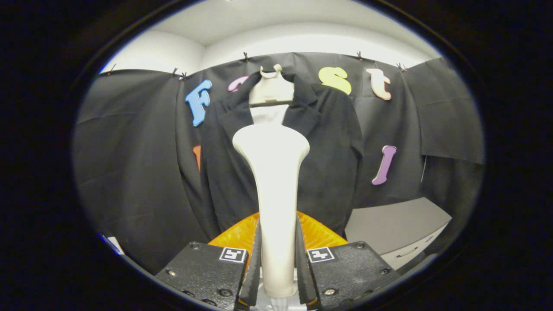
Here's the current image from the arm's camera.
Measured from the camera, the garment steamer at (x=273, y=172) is 128 mm away.
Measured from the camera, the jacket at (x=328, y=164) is 295 mm away.
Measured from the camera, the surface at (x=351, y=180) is 298 mm away.
